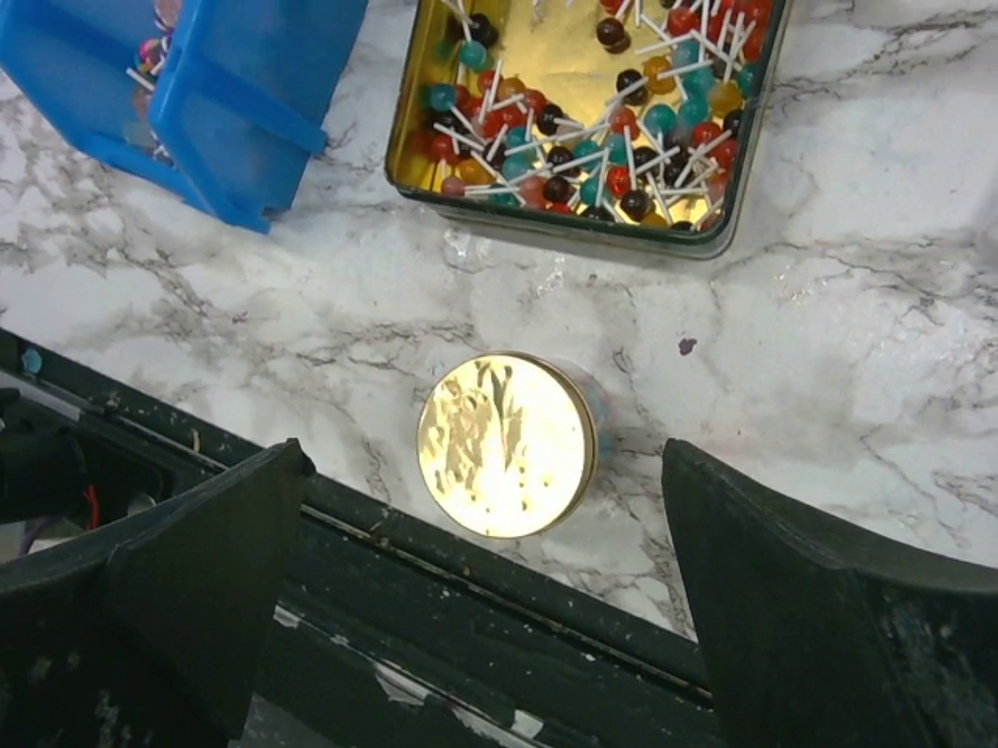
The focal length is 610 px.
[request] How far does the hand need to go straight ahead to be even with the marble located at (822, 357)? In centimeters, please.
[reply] 10.8 cm in the pointing direction.
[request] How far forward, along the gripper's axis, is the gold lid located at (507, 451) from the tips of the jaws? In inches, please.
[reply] Still 2.7 in.
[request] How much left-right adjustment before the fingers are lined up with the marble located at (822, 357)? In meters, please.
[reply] Estimate: 0.155 m right.
